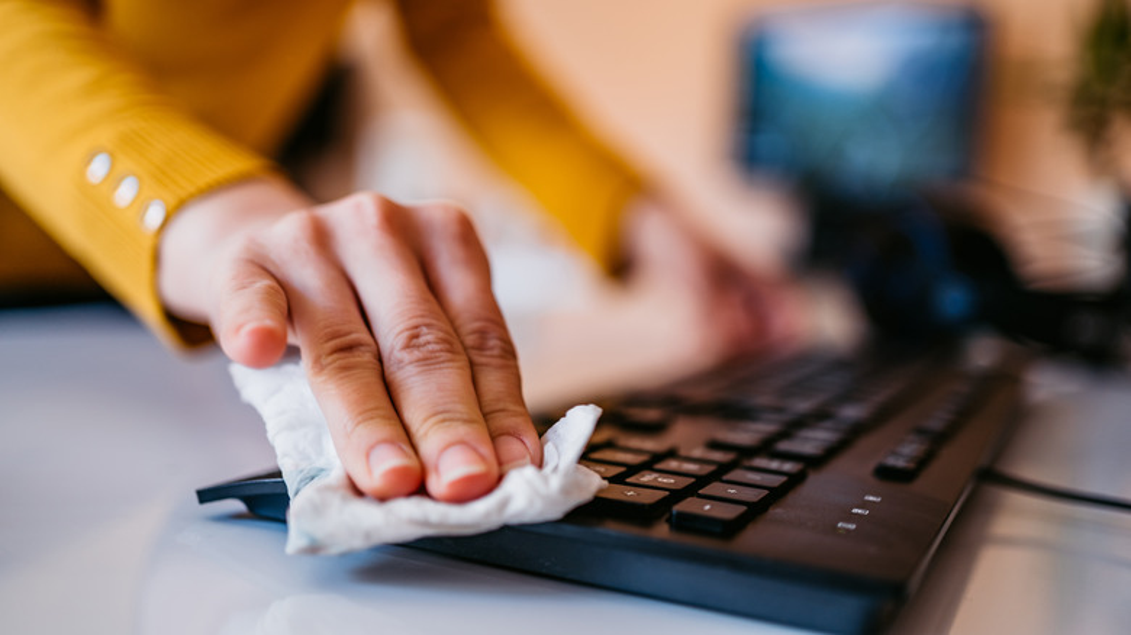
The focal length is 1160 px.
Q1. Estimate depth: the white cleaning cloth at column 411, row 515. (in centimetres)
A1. Around 28.1cm.

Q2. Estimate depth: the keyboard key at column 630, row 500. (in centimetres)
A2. Around 29.5cm.

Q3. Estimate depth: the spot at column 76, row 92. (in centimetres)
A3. Around 42.3cm.

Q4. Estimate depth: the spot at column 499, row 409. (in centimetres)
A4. Around 32.8cm.

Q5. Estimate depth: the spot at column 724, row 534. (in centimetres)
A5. Around 28.1cm.

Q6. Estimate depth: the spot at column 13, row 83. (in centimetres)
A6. Around 43.1cm.

